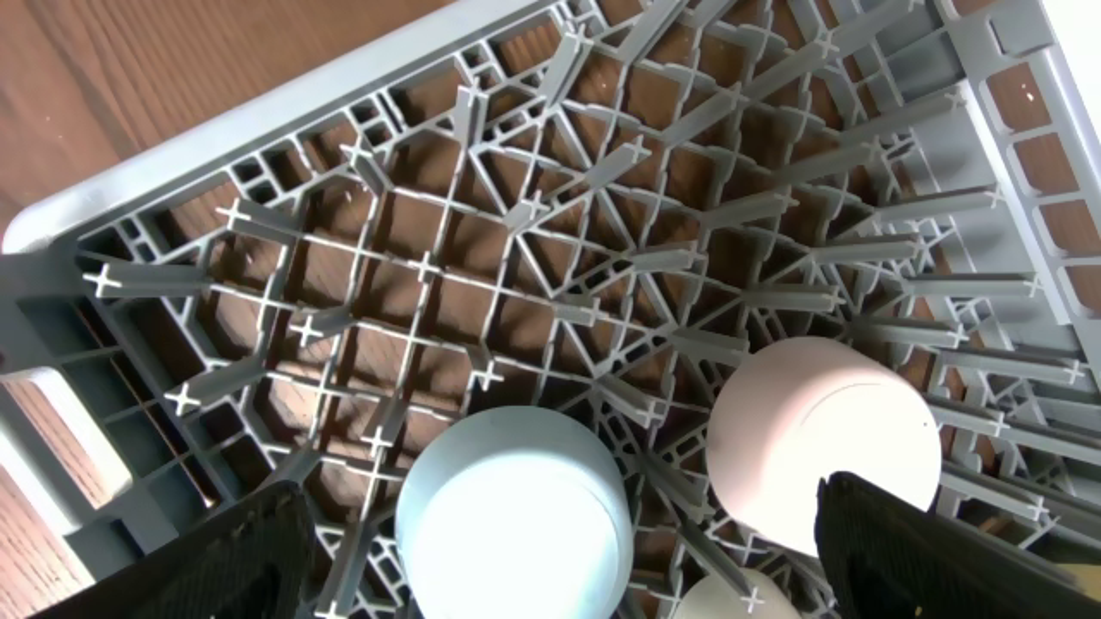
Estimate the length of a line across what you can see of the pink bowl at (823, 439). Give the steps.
Physical size: about 11.4 cm
Edge pixels: (712, 484), (918, 397)
Size in the image = sqrt((918 - 712)^2 + (484 - 397)^2) = 224 px
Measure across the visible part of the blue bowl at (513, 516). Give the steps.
Physical size: about 11.1 cm
Edge pixels: (396, 512), (628, 512)
Size in the image = 628 - 396 = 232 px
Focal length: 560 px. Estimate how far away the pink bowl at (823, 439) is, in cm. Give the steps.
Distance = focal length * physical size / size in the image = 560 * 11.4 / 224 = 28.5 cm
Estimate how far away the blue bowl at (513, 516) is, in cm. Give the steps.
Distance = focal length * physical size / size in the image = 560 * 11.1 / 232 = 26.8 cm
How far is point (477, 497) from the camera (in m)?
0.25
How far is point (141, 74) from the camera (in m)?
0.29
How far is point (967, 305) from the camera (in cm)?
38.4
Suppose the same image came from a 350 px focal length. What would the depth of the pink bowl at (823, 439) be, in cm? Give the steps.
Distance = focal length * physical size / size in the image = 350 * 11.4 / 224 = 17.8 cm
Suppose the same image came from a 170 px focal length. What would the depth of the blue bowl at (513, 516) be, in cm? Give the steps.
Distance = focal length * physical size / size in the image = 170 * 11.1 / 232 = 8.1 cm
